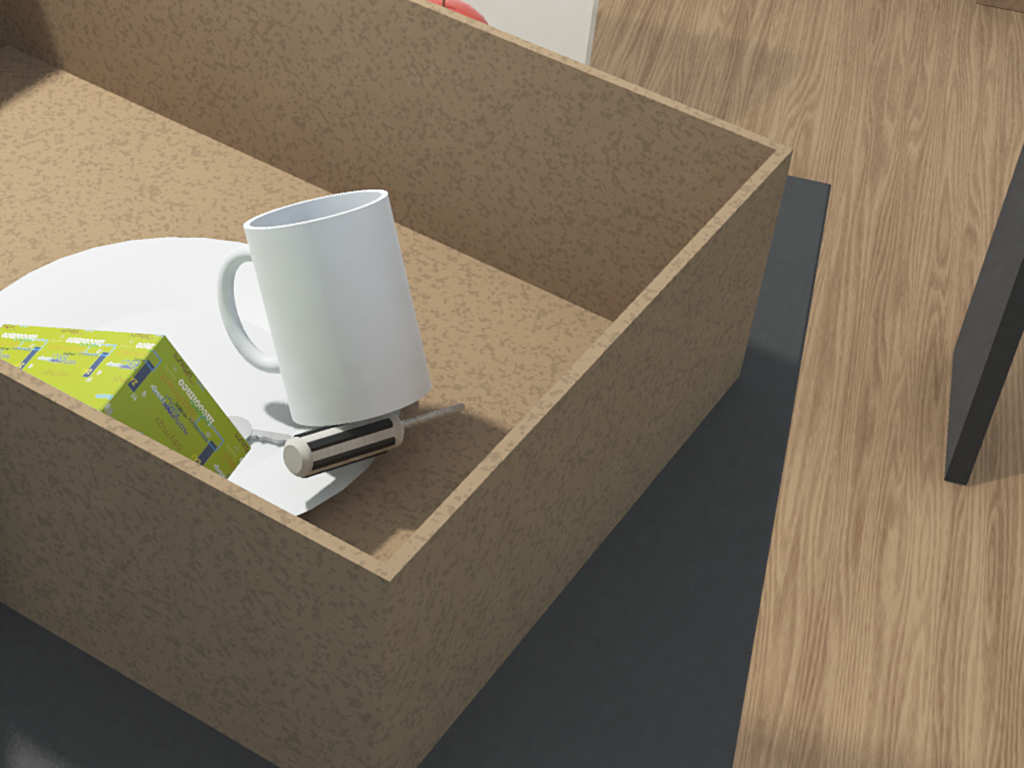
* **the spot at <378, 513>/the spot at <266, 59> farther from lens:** spot at <266, 59>
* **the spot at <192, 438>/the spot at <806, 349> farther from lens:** spot at <806, 349>
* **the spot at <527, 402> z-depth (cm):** 109.6
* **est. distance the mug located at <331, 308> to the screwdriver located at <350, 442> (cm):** 7.5
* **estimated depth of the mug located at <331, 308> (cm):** 97.6
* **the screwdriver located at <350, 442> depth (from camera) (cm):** 99.4
